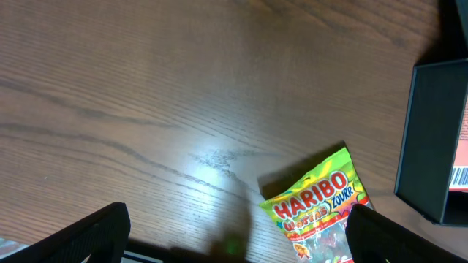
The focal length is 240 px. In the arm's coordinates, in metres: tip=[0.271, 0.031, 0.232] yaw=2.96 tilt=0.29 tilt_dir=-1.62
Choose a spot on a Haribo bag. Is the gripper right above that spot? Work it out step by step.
Haribo bag: at (308, 211)
Where the gripper would land: (241, 127)
Gap right in the image ≈ 0.094 m
Gap up in the image ≈ -0.111 m
Image right, in the arm's axes = (cos(yaw), sin(yaw)) = (cos(2.96), sin(2.96)) = (-0.984, 0.181)
Image up, in the arm's axes = (-sin(yaw), cos(yaw)) = (-0.181, -0.984)
Move = gap right × image right + gap up × image up = 0.094 × (-0.984, 0.181) + (-0.111) × (-0.181, -0.984) = (-0.072, 0.126) m
Goal = tip + move = (0.271, 0.031) + (-0.072, 0.126) = (0.199, 0.157) m
Distance to move = √((-0.072)² + 0.126²) = 0.145 m
Lined up (within 0.02 m)? 0.145 ≥ 0.02, so no
